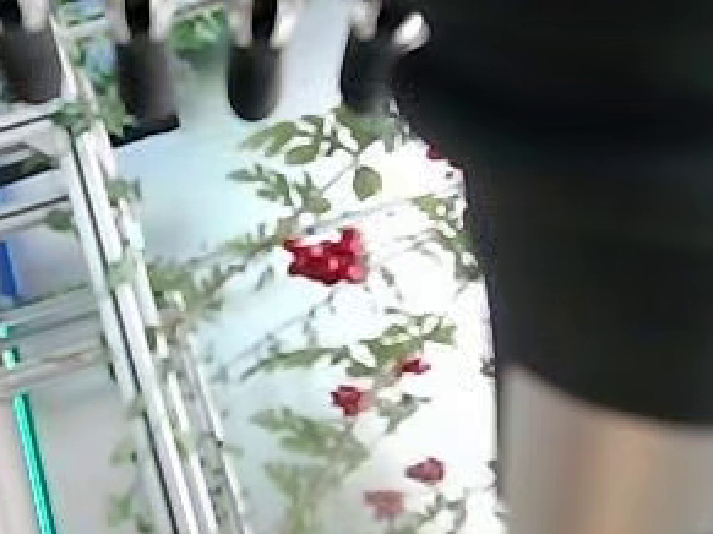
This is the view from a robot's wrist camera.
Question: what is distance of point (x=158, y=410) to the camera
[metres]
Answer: 0.766 metres

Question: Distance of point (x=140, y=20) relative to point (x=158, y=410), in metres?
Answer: 0.654 metres

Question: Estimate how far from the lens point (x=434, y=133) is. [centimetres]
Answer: 7.9 centimetres

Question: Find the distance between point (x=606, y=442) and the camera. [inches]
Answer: 3.3 inches

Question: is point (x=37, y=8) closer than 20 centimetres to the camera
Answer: Yes

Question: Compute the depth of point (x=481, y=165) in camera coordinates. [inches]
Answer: 3.0 inches

